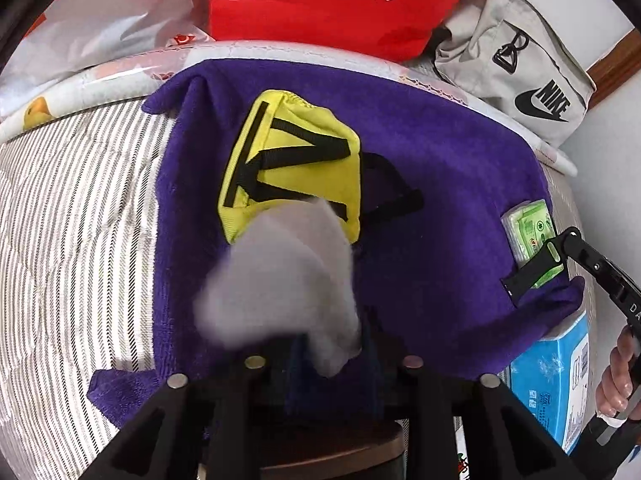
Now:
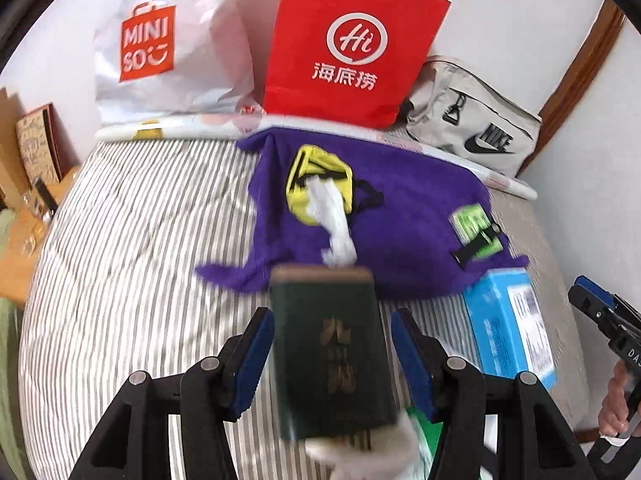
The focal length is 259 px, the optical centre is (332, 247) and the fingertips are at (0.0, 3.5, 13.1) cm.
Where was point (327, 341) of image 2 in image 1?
out of view
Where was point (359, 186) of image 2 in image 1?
[372, 166]
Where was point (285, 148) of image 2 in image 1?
[229, 97]
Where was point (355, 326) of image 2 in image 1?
out of view
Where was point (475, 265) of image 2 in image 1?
[529, 296]
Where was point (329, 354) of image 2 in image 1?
out of view
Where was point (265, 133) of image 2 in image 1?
[190, 74]
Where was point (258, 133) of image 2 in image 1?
[179, 76]
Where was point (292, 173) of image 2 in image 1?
[235, 152]
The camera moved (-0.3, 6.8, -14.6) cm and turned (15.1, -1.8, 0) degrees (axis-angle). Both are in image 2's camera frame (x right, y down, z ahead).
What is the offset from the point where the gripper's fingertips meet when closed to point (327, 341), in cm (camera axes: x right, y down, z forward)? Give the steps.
Same point in image 1: out of view, so can't triangulate
Estimated depth ≈ 15.9 cm
Right of the camera ≈ -0.3 cm
Down from the camera ≈ 6.1 cm
Offset = (right, down, depth) - fingertips = (-0.3, 6.1, 15.9) - (0.0, 3.5, 13.1) = (-0.3, 2.6, 2.8) cm
Between the fingers? no
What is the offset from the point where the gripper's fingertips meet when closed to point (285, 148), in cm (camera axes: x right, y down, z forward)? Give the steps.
Same point in image 1: (229, 97)
Lens distortion: too large to triangulate
Estimated depth ≈ 30.5 cm
Right of the camera ≈ -5.9 cm
Down from the camera ≈ -12.5 cm
Offset = (right, down, depth) - fingertips = (-5.9, -12.5, 30.5) - (0.0, 3.5, 13.1) = (-5.9, -16.0, 17.4) cm
Between the fingers? no
